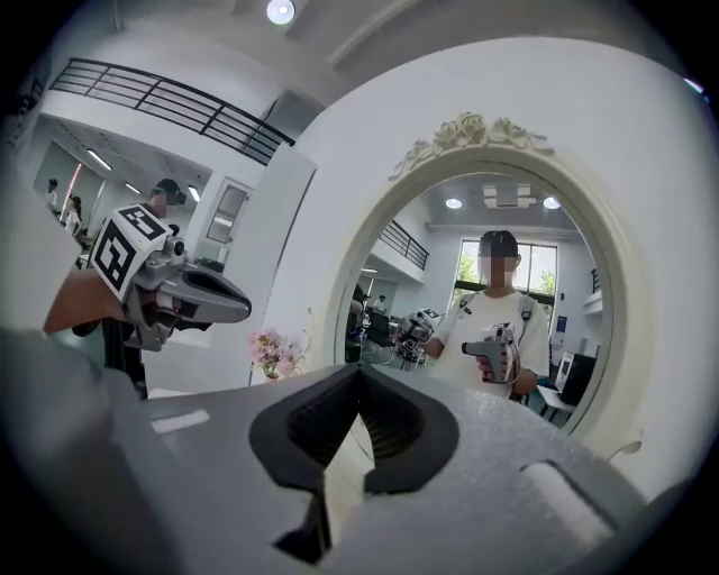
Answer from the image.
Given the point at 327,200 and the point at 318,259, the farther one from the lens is the point at 327,200.
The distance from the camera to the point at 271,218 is 781 mm.
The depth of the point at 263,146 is 2172 mm.
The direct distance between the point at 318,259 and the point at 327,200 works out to 247 mm.
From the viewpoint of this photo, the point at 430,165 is 272 mm away.
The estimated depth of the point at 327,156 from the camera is 777 mm.
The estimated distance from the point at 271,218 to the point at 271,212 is 29 mm.
